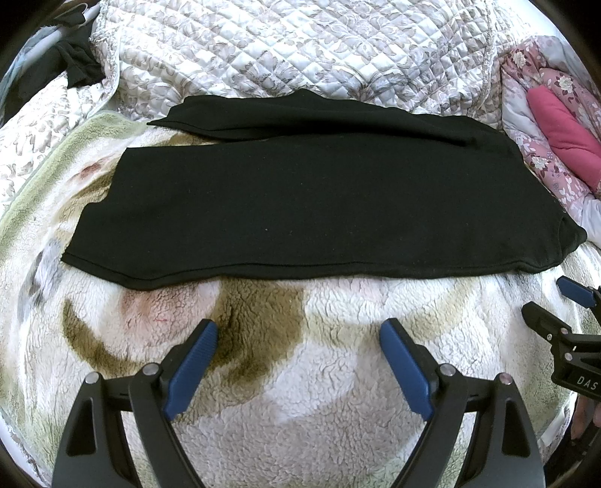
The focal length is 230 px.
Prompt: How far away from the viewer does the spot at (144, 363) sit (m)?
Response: 0.097 metres

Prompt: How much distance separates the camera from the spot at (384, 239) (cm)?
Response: 13.1 centimetres

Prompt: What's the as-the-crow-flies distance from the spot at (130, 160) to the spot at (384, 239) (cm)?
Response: 24.0 centimetres

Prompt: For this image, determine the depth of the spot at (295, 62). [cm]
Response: 28.0 centimetres

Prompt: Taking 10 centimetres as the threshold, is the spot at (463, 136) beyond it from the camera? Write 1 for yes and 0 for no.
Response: 1

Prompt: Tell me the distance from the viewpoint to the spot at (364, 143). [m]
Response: 0.203 metres

